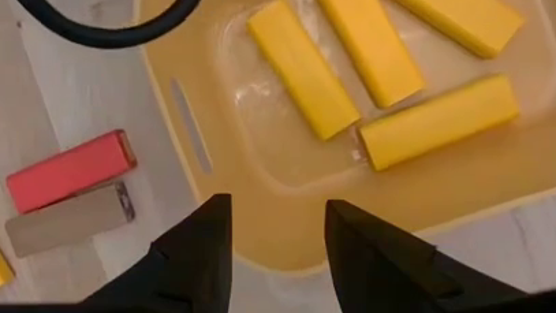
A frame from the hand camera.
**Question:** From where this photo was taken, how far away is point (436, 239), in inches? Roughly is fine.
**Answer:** Approx. 10 in

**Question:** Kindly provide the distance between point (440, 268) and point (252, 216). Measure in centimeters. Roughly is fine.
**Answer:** Approx. 14 cm

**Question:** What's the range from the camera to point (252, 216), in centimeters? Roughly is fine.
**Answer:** Approx. 21 cm

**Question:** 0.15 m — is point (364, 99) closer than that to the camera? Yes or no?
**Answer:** No

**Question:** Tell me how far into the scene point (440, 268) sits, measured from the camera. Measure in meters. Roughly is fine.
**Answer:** Approx. 0.07 m

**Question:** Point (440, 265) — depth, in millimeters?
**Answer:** Approx. 73 mm

